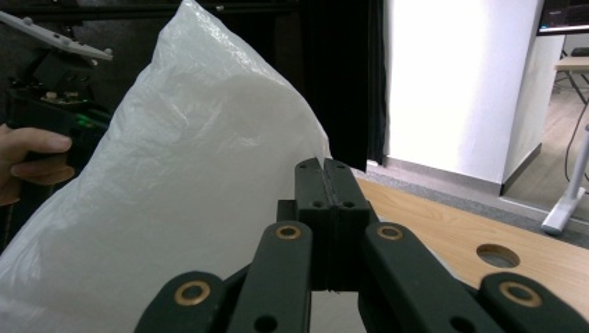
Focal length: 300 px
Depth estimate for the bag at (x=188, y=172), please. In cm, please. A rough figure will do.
about 13 cm
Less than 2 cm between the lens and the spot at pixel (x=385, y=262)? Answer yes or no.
no
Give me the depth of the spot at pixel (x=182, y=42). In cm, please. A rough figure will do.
about 14 cm
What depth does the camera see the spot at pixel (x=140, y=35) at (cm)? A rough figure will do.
about 113 cm
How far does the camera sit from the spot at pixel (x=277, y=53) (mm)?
about 1543 mm
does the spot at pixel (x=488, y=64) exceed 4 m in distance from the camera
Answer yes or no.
no
